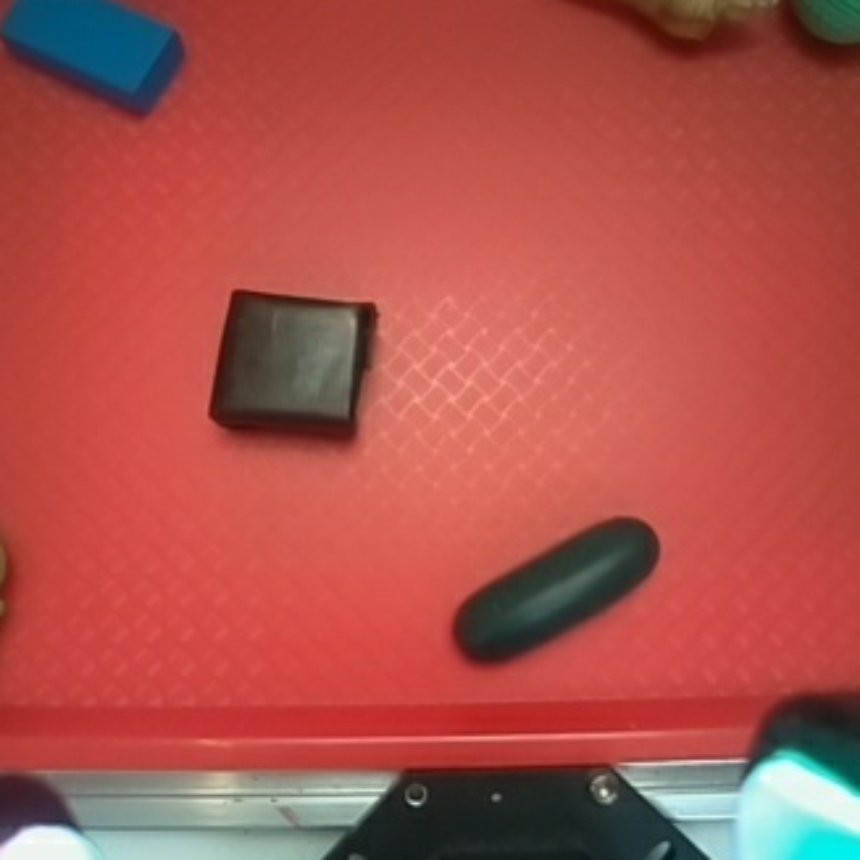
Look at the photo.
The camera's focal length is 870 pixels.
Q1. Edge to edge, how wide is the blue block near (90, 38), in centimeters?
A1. ~3.3 centimeters

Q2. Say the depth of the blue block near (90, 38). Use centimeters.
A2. ~29.7 centimeters

